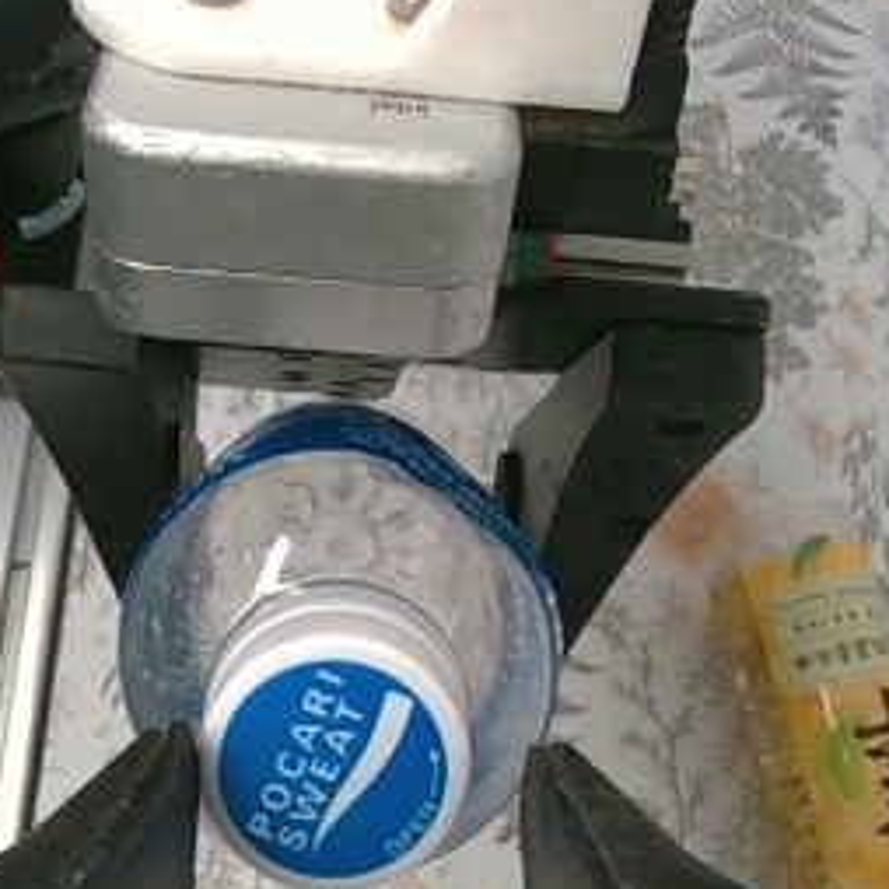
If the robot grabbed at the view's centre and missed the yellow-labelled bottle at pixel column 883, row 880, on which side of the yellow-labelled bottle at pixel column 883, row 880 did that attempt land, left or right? left
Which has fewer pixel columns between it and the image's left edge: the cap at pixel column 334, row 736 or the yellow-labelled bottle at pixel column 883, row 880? the cap
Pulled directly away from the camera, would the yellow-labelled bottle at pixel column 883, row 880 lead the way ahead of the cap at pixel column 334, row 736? yes
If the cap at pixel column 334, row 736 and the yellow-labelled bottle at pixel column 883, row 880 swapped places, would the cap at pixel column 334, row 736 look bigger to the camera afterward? no
